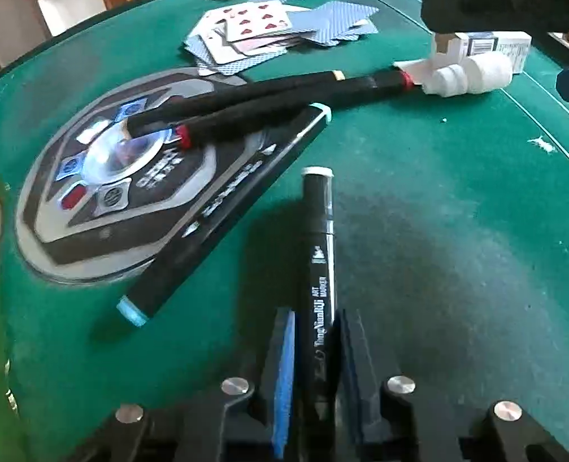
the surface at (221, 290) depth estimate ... 145 millimeters
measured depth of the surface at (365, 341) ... 96 millimeters
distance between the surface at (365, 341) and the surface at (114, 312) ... 114 millimeters
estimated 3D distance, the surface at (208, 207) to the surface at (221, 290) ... 36 millimeters
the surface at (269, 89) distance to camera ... 202 millimeters
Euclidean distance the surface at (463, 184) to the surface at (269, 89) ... 126 millimeters
